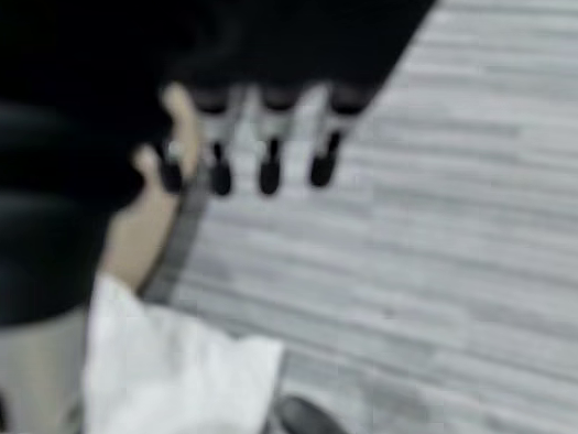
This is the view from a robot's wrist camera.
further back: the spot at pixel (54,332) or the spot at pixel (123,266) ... the spot at pixel (123,266)
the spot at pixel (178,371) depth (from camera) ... 38.5 cm
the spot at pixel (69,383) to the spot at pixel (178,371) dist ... 29.7 cm
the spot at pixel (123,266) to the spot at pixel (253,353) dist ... 25.9 cm
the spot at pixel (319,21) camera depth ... 7.3 cm
